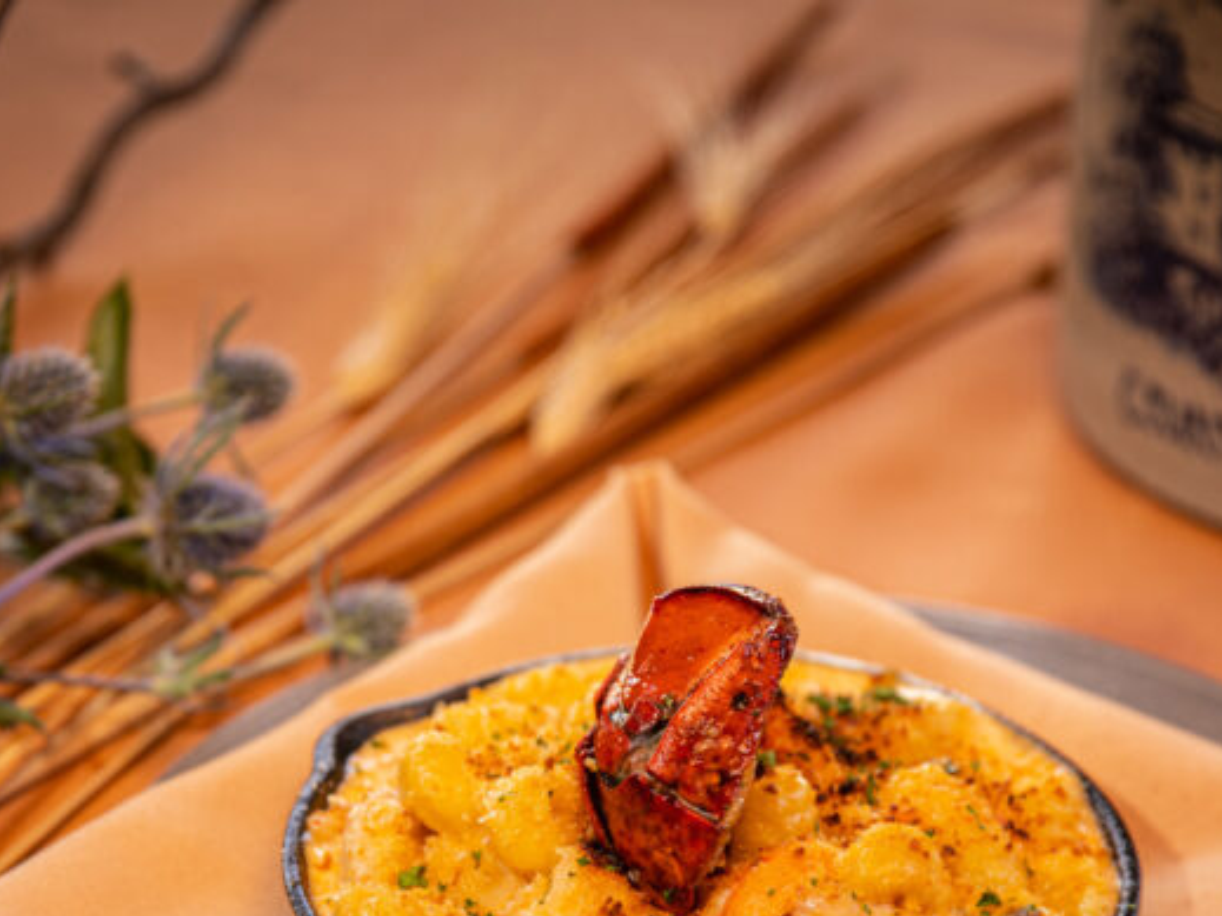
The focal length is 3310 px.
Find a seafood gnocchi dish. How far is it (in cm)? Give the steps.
Pixel: (714, 863)
Opposite edges: (302, 839), (1119, 877)
Size in pixels = sqrt((1119 - 302)^2 + (877 - 839)^2) = 818 px
True size ≈ 15.1 cm
Depth = focal length * true size / size in pixels = 3310 * 15.1 / 818 = 61.1 cm
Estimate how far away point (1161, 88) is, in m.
0.796
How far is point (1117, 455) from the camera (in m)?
0.886
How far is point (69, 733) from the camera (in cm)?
75.8
